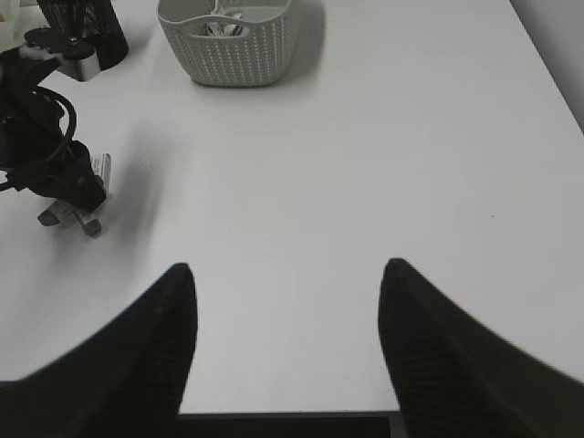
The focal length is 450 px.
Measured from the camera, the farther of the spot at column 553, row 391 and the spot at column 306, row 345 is the spot at column 306, row 345.
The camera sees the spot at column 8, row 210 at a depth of 44 cm.
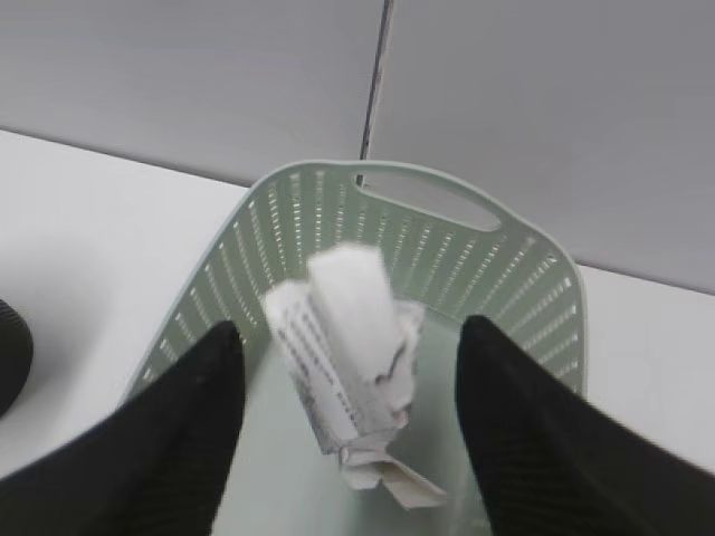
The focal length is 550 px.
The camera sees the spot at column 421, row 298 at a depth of 29 cm.
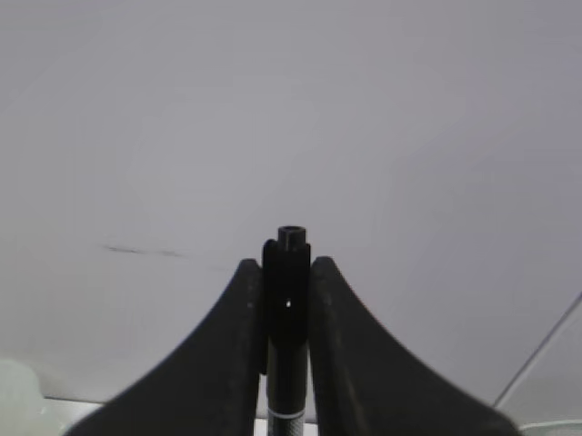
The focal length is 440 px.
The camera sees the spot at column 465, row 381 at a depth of 32 cm.
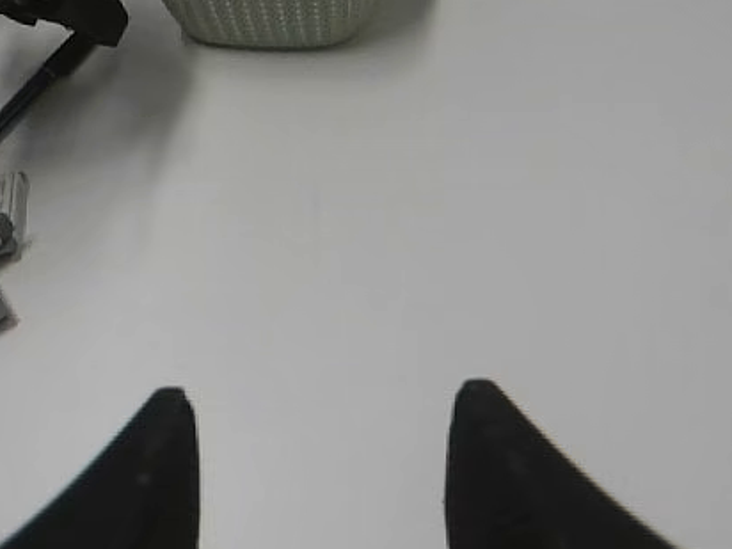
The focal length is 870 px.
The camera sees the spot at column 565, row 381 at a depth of 39 cm.
